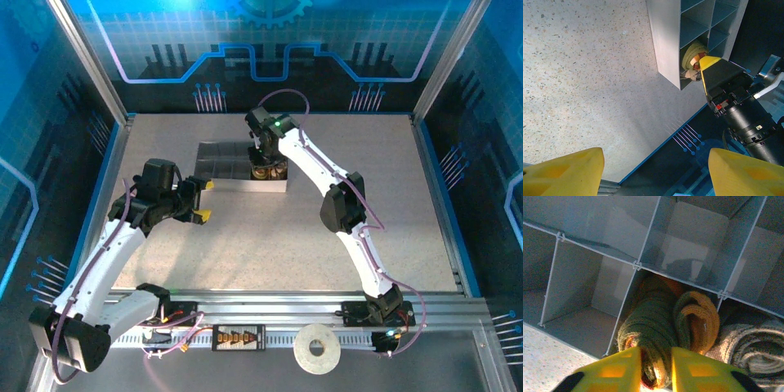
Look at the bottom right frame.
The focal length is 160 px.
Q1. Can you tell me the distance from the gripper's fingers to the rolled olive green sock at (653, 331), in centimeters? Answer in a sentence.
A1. The gap from the gripper tips to the rolled olive green sock at (653, 331) is around 1.4 cm.

